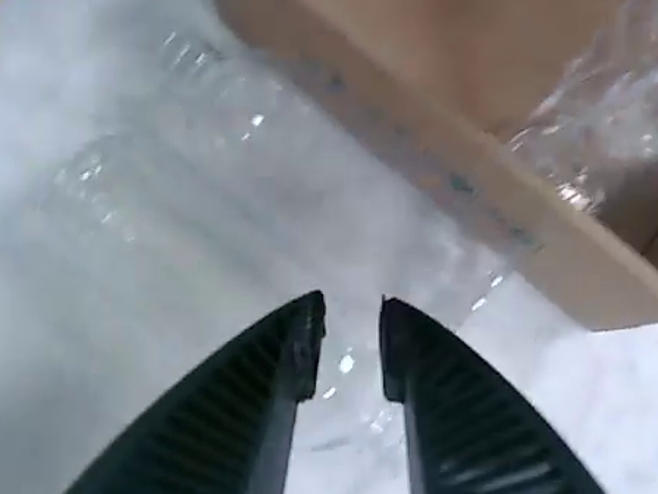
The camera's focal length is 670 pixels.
<question>What's the camera depth reading for the spot at pixel (278, 288)? Tell me briefly.</question>
<answer>Estimated at 212 millimetres.</answer>
<question>Which has the larger distance to the camera, the spot at pixel (110, 421) or the spot at pixel (309, 368)? Tell me briefly.</question>
<answer>The more distant is the spot at pixel (110, 421).</answer>
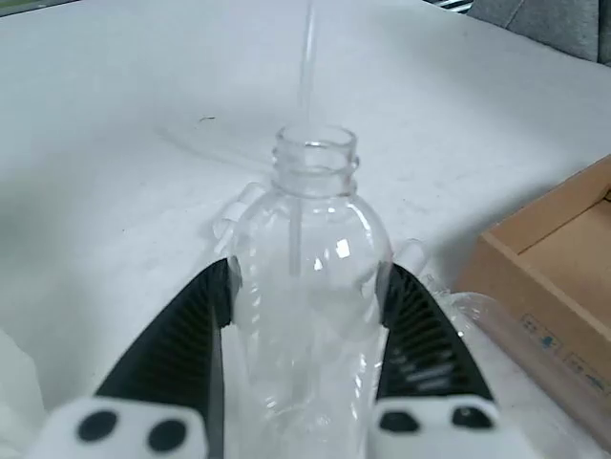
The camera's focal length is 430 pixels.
<question>What's the camera depth reading for the spot at pixel (596, 288)? Tell me briefly.</question>
<answer>Estimated at 256 millimetres.</answer>
<question>Which has the larger distance to the camera, the spot at pixel (259, 146) or the spot at pixel (475, 78)? Tell me briefly.</question>
<answer>The more distant is the spot at pixel (475, 78).</answer>
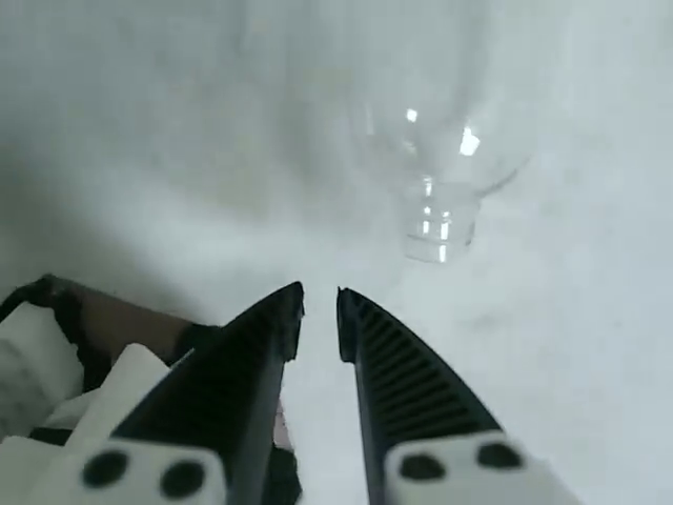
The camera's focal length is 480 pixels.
<question>What's the camera depth reading for the spot at pixel (539, 476)? Tell me briefly.</question>
<answer>Estimated at 75 millimetres.</answer>
<question>Which has the larger distance to the camera, the spot at pixel (658, 322) or the spot at pixel (579, 86)? Tell me briefly.</question>
<answer>The more distant is the spot at pixel (658, 322).</answer>
